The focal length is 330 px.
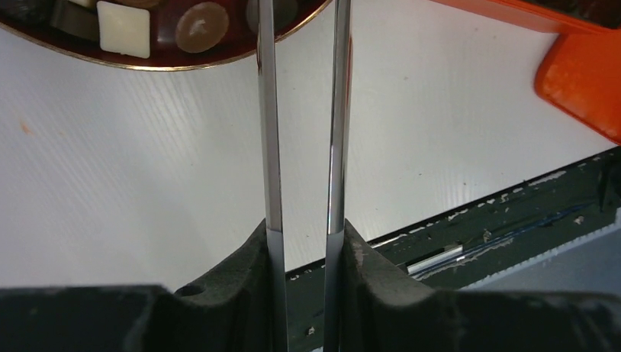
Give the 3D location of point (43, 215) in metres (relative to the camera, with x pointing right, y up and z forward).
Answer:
(-0.204, -0.030, 0.250)

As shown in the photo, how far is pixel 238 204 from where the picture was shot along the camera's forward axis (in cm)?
28.6

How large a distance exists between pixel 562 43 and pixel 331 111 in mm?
218

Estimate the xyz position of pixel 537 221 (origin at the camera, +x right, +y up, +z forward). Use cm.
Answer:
(27.0, -5.5, 38.8)

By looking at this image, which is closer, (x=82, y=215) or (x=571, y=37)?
(x=82, y=215)

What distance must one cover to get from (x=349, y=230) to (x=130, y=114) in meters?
0.19

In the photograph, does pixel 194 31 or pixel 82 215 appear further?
pixel 82 215

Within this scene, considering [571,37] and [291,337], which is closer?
[571,37]

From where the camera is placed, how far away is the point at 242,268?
8.7cm

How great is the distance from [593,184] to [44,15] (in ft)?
1.75

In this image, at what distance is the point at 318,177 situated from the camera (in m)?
0.29

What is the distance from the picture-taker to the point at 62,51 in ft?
0.61

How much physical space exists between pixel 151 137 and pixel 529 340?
0.853 feet

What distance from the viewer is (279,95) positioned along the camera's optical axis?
255 millimetres

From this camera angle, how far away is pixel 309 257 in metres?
0.33

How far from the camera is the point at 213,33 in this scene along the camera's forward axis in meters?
0.21

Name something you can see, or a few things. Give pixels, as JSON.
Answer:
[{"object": "tweezers", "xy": [268, 148]}]

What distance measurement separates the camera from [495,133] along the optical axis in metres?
0.32
